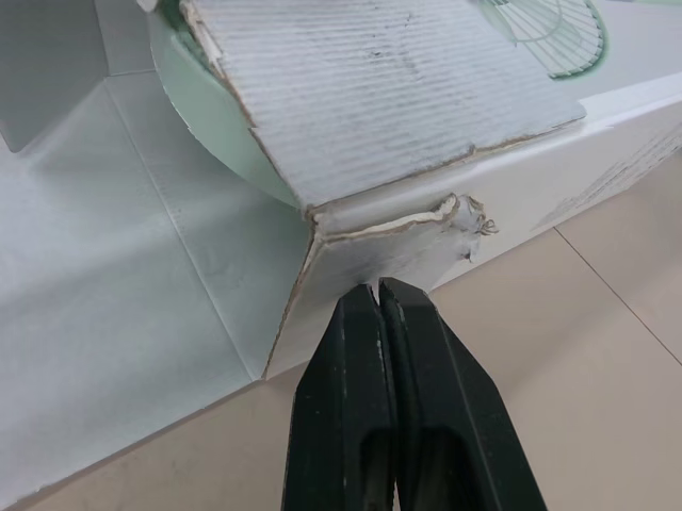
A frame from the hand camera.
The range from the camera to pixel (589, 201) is 21.2 cm.
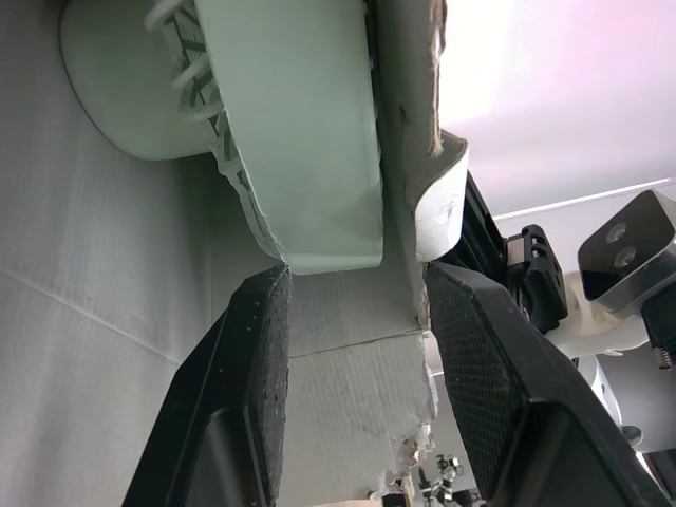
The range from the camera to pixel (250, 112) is 7.5 cm.
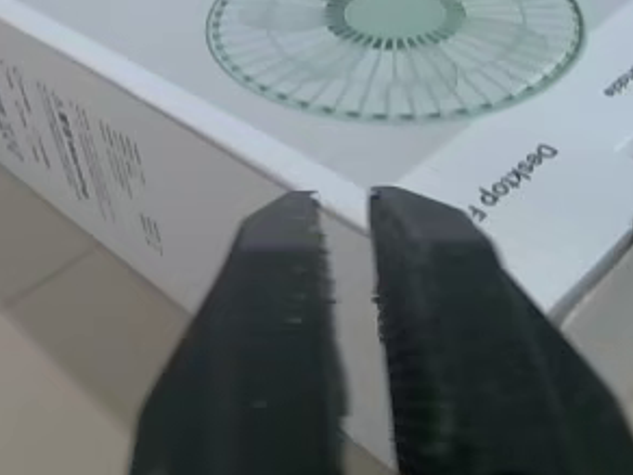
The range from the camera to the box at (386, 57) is 22.2 cm.
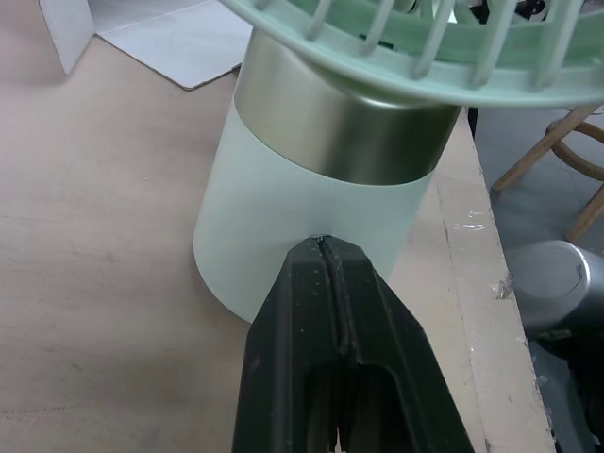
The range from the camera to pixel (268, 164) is 9.3 cm.
